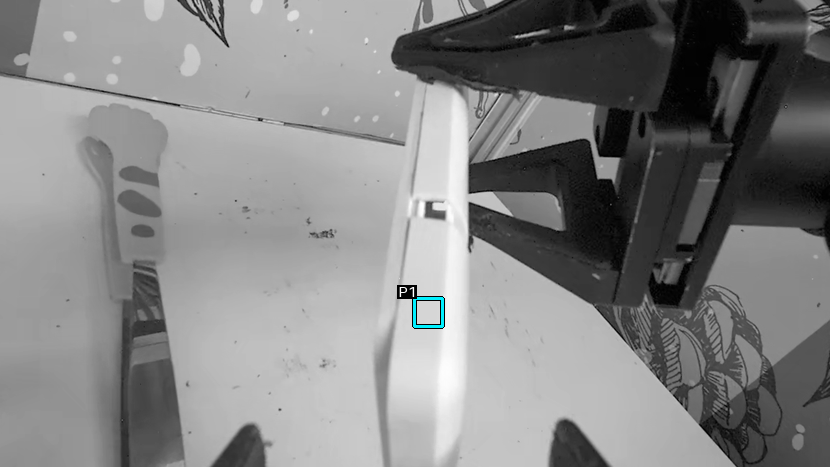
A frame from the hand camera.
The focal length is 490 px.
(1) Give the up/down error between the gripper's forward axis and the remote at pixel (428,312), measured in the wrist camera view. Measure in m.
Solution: 0.024 meters up
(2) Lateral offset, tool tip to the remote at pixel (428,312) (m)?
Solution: 0.005 meters right
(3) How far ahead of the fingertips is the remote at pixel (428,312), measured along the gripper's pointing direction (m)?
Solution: approximately 0.008 meters
